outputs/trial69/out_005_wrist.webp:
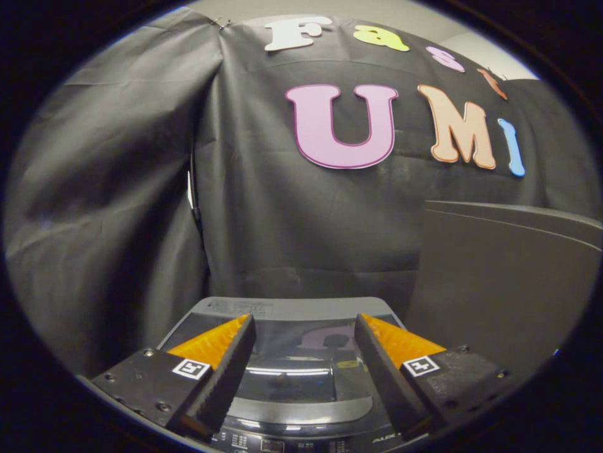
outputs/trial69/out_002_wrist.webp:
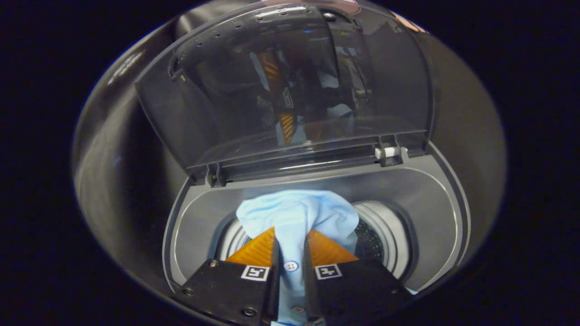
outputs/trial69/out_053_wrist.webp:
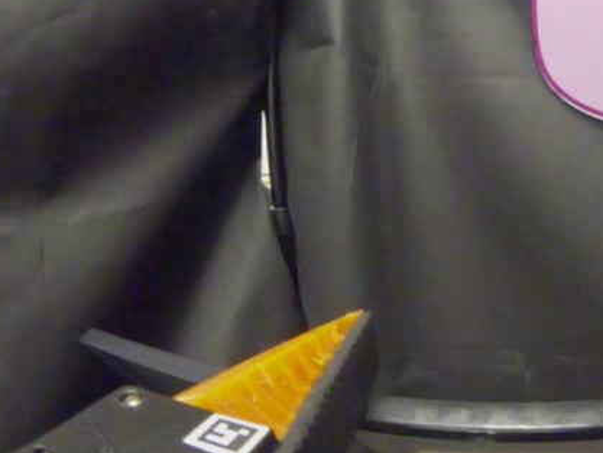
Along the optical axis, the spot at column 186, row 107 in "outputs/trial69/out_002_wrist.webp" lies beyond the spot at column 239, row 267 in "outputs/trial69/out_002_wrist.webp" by 63 mm.
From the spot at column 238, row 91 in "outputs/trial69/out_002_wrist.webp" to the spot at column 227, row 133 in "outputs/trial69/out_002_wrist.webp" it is 59 mm.
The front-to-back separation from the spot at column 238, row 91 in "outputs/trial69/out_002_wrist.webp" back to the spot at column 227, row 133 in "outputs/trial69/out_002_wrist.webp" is 36 mm.
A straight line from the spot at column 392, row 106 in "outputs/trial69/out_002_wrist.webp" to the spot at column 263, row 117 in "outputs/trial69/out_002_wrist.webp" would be 149 mm long.
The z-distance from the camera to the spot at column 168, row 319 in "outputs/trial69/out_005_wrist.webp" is 339 mm.
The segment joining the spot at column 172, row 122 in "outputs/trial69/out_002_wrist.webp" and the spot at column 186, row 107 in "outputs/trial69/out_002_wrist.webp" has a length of 37 mm.
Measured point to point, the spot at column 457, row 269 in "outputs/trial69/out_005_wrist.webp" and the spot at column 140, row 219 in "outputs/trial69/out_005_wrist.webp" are 541 mm apart.
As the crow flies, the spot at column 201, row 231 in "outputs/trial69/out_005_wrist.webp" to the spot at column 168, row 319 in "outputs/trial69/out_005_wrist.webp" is 264 mm.
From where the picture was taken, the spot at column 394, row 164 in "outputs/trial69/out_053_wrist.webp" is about 475 mm away.
